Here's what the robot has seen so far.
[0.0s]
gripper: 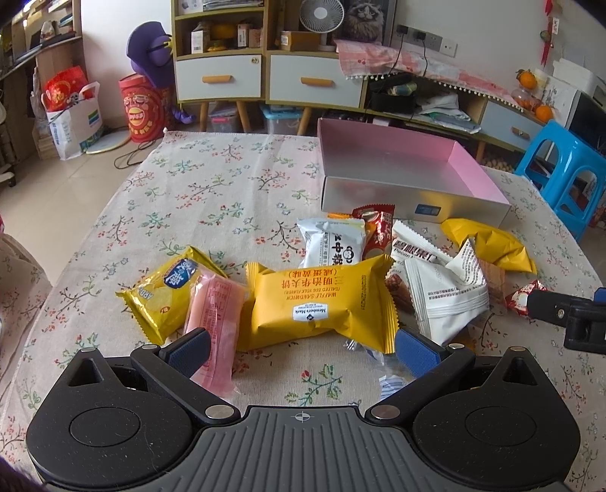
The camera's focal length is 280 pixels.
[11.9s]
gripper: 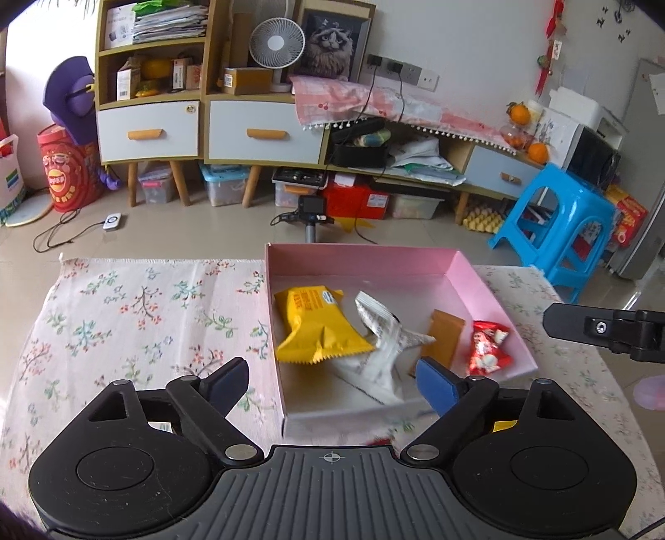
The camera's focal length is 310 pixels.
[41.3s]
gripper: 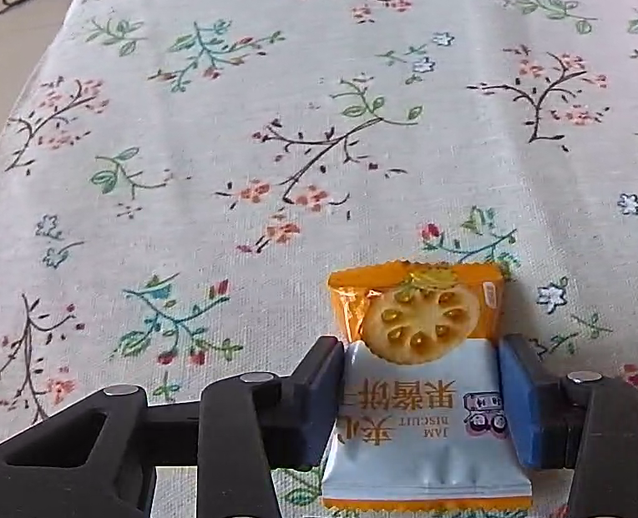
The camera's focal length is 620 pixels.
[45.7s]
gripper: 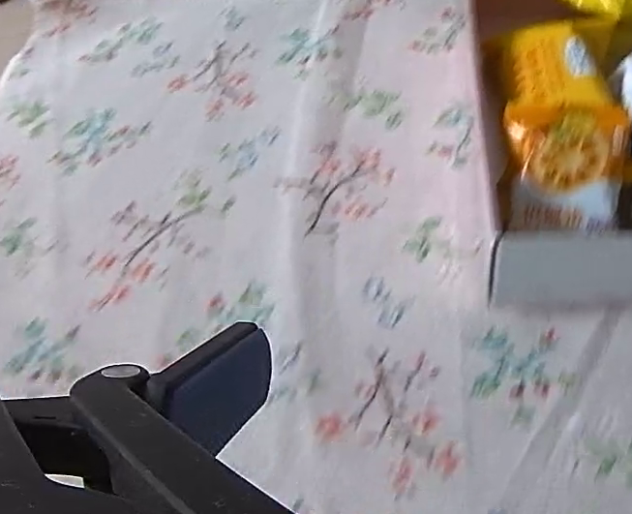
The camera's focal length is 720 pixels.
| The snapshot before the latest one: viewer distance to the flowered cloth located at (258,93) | 23.6 cm. |
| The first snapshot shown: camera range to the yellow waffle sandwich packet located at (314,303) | 18.6 cm. |
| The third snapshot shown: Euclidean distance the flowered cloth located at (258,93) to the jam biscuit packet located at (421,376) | 13.9 cm. |
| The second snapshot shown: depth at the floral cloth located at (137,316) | 27.9 cm. |
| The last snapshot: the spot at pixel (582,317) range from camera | 27.7 cm. |
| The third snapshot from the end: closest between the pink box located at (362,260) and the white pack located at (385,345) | The white pack. |
